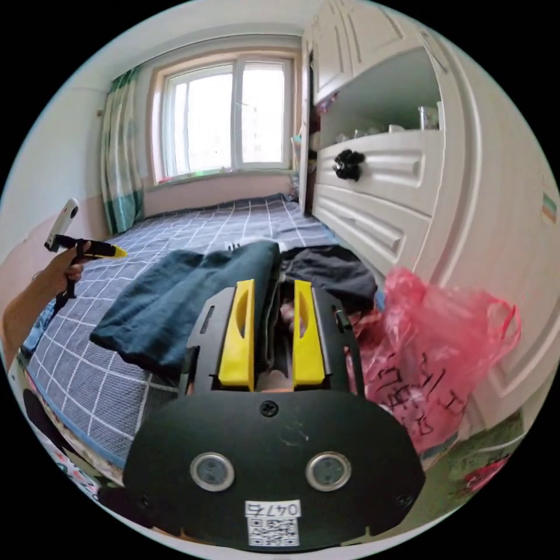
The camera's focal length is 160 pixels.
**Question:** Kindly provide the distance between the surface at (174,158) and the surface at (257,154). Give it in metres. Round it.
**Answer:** About 1.1 m.

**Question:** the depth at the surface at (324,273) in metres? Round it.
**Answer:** About 0.4 m.

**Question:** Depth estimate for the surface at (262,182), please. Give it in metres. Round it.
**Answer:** About 1.9 m.

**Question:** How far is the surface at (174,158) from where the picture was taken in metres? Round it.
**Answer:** About 1.5 m.

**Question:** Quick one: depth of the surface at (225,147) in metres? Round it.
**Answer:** About 1.6 m.

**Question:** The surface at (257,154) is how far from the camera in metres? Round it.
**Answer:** About 1.7 m.

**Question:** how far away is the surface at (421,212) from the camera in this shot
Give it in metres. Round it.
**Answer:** About 0.3 m.

